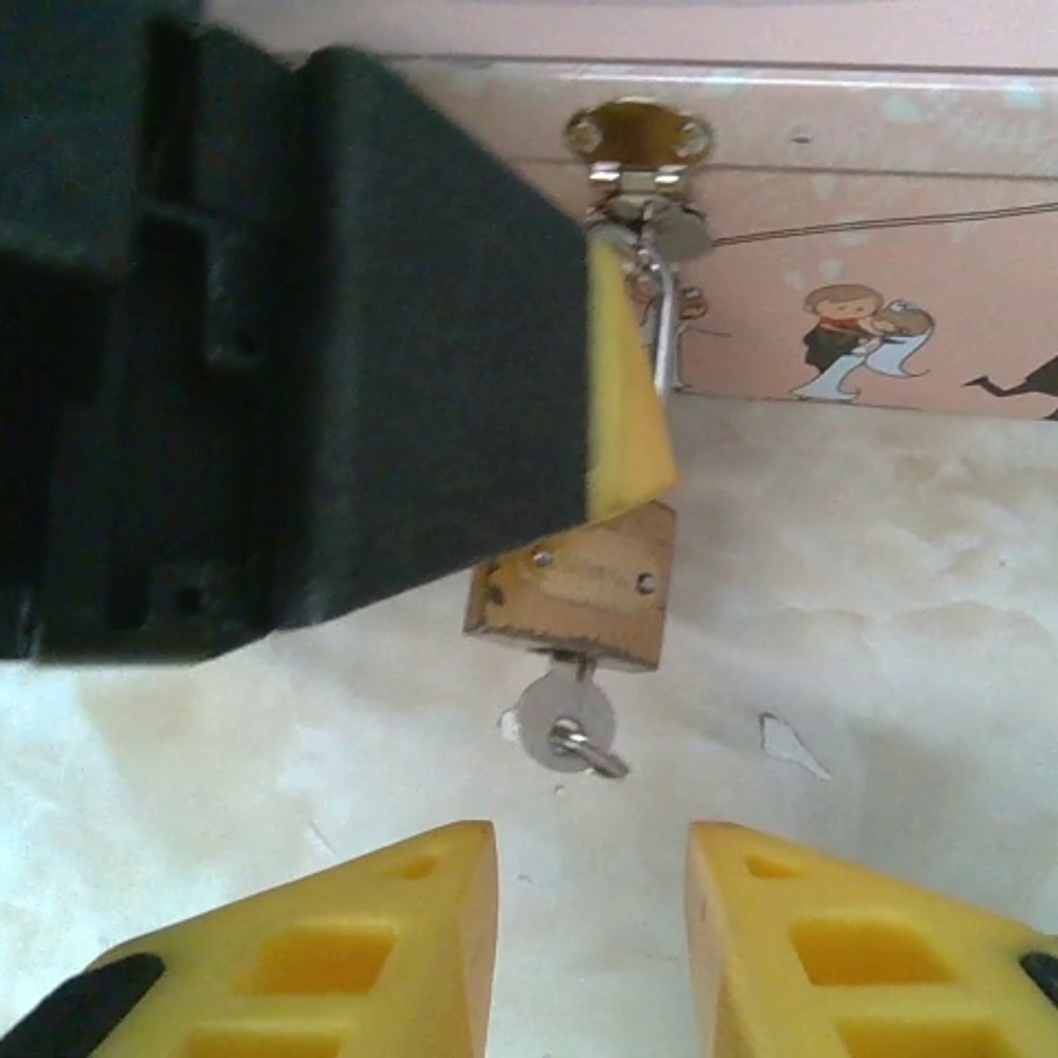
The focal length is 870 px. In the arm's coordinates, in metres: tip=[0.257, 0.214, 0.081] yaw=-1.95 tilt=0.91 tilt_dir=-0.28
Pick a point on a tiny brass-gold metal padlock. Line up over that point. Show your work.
Tiny brass-gold metal padlock: pixel (571, 585)
Where the gripper would land: (639, 902)
Error right in the picture: about -0.005 m
Error up in the picture: about 0.039 m
Picture right, in the arm's axes = (cos(yaw), sin(yaw)) = (cos(-1.95), sin(-1.95)) = (-0.370, -0.929)
Picture up, in the arm's axes = (-sin(yaw), cos(yaw)) = (0.929, -0.370)
Move = error right * picture right + error up * picture up = -0.005 * (-0.370, -0.929) + 0.039 * (0.929, -0.370) = (0.038, -0.010) m
Goal = tip + move = (0.257, 0.214) + (0.038, -0.010) = (0.295, 0.204) m
Distance to move = sqrt(0.038^2 + (-0.010)^2) = 0.039 m
Lined up to begin with (within 0.02 m)? 0.039 >= 0.02, so no
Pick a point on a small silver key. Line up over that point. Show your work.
Small silver key: pixel (558, 719)
Where the gripper would land: (639, 902)
Error right in the picture: about -0.008 m
Error up in the picture: about 0.022 m
Picture right, in the arm's axes = (cos(yaw), sin(yaw)) = (cos(-1.95), sin(-1.95)) = (-0.370, -0.929)
Picture up, in the arm's axes = (-sin(yaw), cos(yaw)) = (0.929, -0.370)
Move = error right * picture right + error up * picture up = -0.008 * (-0.370, -0.929) + 0.022 * (0.929, -0.370) = (0.023, -0.001) m
Goal = tip + move = (0.257, 0.214) + (0.023, -0.001) = (0.280, 0.213) m
Distance to move = sqrt(0.023^2 + (-0.001)^2) = 0.023 m
Lined up to begin with (within 0.02 m)? 0.023 >= 0.02, so no
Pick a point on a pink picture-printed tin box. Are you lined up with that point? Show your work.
Pink picture-printed tin box: pixel (1028, 243)
Where the gripper would land: (639, 902)
Error right in the picture: about 0.072 m
Error up in the picture: about 0.097 m
Picture right, in the arm's axes = (cos(yaw), sin(yaw)) = (cos(-1.95), sin(-1.95)) = (-0.370, -0.929)
Picture up, in the arm's axes = (-sin(yaw), cos(yaw)) = (0.929, -0.370)
Move = error right * picture right + error up * picture up = 0.072 * (-0.370, -0.929) + 0.097 * (0.929, -0.370) = (0.063, -0.103) m
Goal = tip + move = (0.257, 0.214) + (0.063, -0.103) = (0.320, 0.111) m
Distance to move = sqrt(0.063^2 + (-0.103)^2) = 0.121 m
Lined up (within 0.02 m)? 0.121 >= 0.02, so no
